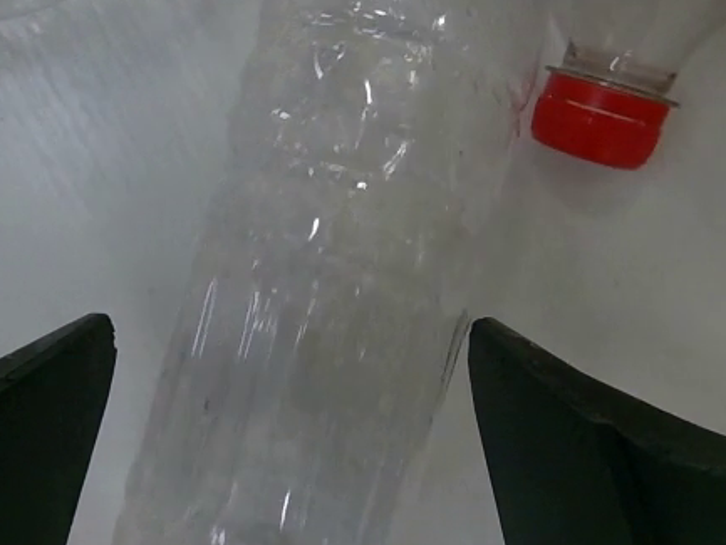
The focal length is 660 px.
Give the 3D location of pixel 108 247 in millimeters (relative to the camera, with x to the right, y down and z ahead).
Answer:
(-78, -8, 196)

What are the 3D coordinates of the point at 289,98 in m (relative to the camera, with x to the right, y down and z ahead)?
(-0.021, -0.048, 0.180)

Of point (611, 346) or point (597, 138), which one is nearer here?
point (597, 138)

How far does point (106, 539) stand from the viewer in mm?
220

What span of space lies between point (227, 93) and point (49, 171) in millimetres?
60

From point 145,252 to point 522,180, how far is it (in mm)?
113

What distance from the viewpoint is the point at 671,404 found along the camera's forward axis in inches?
8.01

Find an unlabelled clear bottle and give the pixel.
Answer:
[332, 285]

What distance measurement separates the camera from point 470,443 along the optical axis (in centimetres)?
20.8

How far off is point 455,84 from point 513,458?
0.332 ft

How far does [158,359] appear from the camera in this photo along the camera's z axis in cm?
20.4

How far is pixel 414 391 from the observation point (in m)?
0.195

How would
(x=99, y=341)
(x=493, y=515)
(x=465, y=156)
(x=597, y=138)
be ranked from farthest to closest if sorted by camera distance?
(x=493, y=515) → (x=465, y=156) → (x=597, y=138) → (x=99, y=341)

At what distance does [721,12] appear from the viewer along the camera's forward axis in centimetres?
15.6

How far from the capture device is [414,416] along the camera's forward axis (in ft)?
0.650

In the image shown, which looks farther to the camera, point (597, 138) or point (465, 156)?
point (465, 156)

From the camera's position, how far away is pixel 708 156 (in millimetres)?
186

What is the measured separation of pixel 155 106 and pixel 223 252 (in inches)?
1.85
